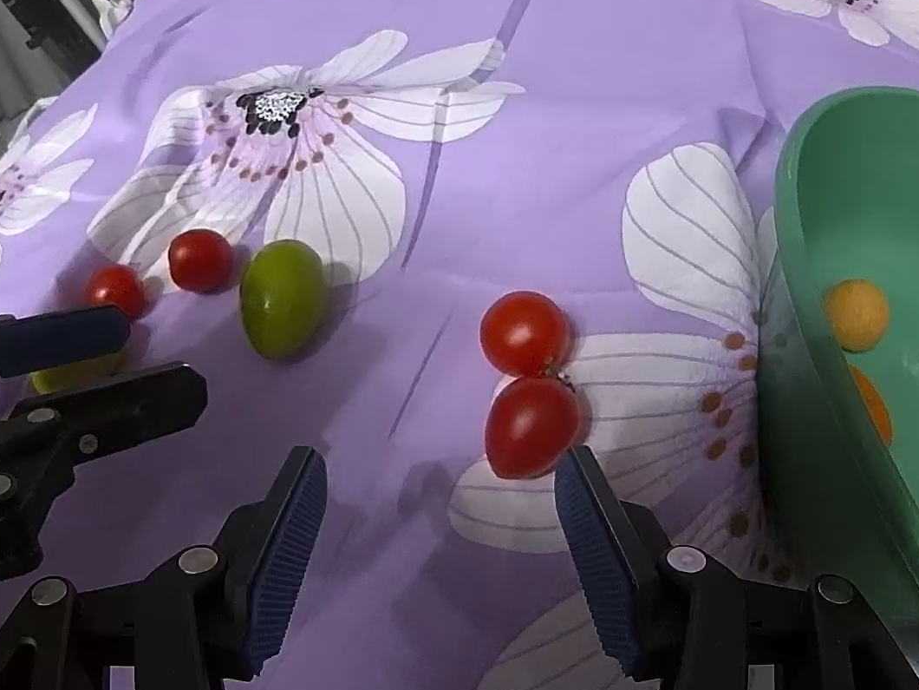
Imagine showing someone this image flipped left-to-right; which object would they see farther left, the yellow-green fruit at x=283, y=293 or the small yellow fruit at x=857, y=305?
the small yellow fruit
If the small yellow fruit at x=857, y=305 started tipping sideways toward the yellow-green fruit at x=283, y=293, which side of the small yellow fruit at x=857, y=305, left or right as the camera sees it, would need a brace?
left
